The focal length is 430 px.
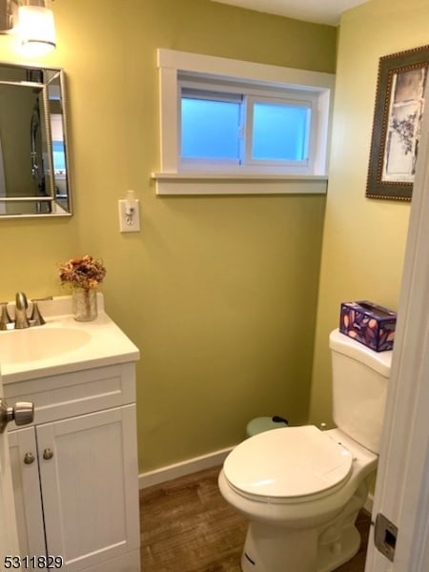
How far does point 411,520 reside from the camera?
569 mm

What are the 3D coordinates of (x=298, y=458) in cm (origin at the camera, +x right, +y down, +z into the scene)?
(31, 62, 156)

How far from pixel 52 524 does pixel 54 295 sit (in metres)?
0.81

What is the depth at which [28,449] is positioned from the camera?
4.27 feet

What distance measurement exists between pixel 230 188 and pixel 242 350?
81 cm

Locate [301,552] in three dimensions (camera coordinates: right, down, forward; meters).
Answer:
(0.31, 0.96, 1.55)

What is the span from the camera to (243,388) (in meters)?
2.24

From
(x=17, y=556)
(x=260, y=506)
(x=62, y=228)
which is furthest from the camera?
(x=62, y=228)

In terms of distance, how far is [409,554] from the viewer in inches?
22.5

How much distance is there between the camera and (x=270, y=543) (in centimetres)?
156

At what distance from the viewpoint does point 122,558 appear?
155 centimetres

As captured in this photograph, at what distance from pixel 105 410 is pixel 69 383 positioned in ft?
0.52

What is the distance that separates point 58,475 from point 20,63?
1380 millimetres

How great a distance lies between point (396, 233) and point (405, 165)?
0.27 metres

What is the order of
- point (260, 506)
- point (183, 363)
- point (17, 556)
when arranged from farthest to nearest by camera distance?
point (183, 363) → point (260, 506) → point (17, 556)

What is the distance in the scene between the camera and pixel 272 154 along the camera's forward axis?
2.14 m

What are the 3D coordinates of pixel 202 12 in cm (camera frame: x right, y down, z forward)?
(-5, -109, 172)

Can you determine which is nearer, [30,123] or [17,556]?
[17,556]

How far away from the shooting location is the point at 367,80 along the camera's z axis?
1.82 m

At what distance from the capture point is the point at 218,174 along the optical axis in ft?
6.19

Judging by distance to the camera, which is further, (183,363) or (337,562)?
(183,363)

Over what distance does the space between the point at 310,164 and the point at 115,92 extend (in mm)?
1020
